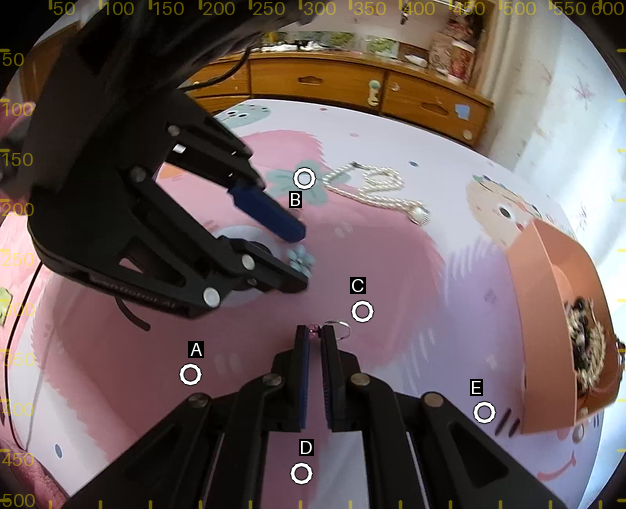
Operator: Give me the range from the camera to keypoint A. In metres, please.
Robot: 0.12 m.
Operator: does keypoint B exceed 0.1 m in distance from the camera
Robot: Yes.
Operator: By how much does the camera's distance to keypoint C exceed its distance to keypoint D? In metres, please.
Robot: 0.05 m.
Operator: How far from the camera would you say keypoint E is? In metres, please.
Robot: 0.10 m.
